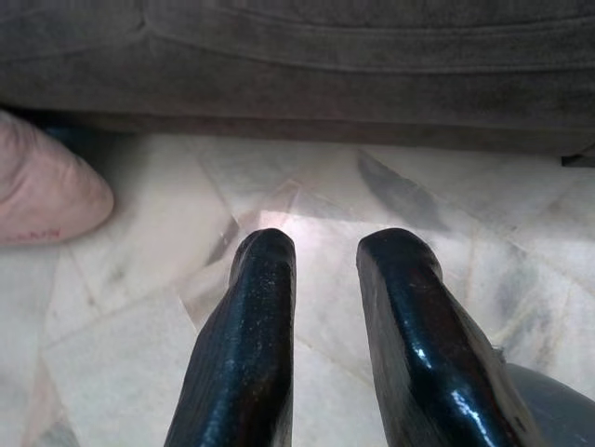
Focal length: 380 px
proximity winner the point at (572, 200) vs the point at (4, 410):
The point at (572, 200)
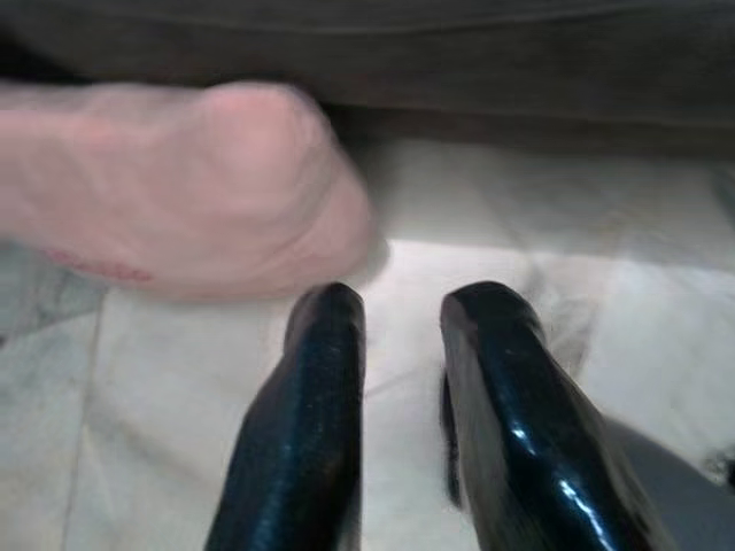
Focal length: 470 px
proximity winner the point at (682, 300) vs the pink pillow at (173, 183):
The pink pillow at (173, 183)
